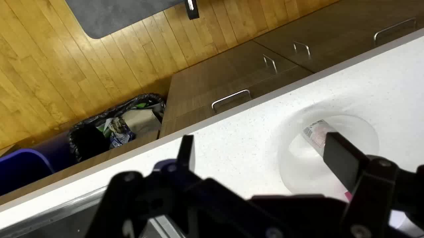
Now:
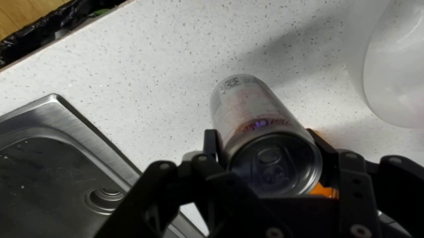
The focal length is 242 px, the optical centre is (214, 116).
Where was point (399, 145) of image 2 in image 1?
hidden
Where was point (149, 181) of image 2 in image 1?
on the gripper
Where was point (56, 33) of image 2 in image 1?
[109, 119]
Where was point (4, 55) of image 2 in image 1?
[72, 134]
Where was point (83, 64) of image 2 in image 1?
[153, 162]
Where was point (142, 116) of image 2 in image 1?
hidden
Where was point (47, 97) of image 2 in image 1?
hidden
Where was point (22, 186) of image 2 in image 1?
[79, 230]
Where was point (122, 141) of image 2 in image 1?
hidden
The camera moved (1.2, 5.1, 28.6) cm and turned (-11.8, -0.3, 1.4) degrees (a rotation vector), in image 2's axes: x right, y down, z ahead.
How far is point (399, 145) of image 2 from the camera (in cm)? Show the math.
Match in image 1: hidden, so can't triangulate
Estimated depth ≈ 39.9 cm
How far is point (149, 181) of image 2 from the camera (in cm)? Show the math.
Match in image 1: it moves with the camera, so can't triangulate
Estimated depth ≈ 10.4 cm
